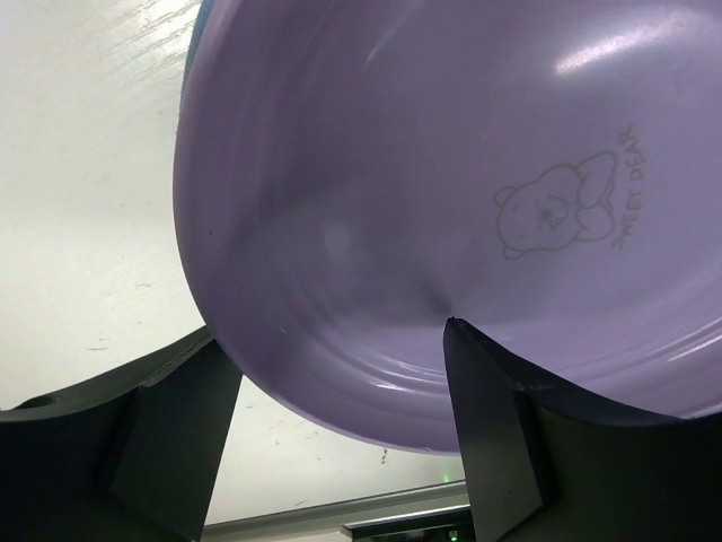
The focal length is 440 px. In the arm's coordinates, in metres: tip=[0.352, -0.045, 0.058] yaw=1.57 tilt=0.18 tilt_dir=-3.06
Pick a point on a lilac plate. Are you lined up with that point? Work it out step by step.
Lilac plate: pixel (397, 166)
Spot straight below the gripper: (342, 324)
Offset right in the picture ≈ 0.016 m
Offset up in the picture ≈ 0.049 m
Picture right, in the arm's axes = (cos(yaw), sin(yaw)) = (cos(1.57), sin(1.57)) = (0.001, 1.000)
Picture up, in the arm's axes = (-sin(yaw), cos(yaw)) = (-1.000, 0.001)
Move = offset right × picture right + offset up × picture up = 0.016 × (0.001, 1.000) + 0.049 × (-1.000, 0.001) = (-0.049, 0.016) m
Target = tip + move = (0.352, -0.045) + (-0.049, 0.016) = (0.303, -0.029) m
Length of the move = √((-0.049)² + 0.016²) = 0.052 m
Lined up (within 0.02 m)? 0.052 ≥ 0.02, so no
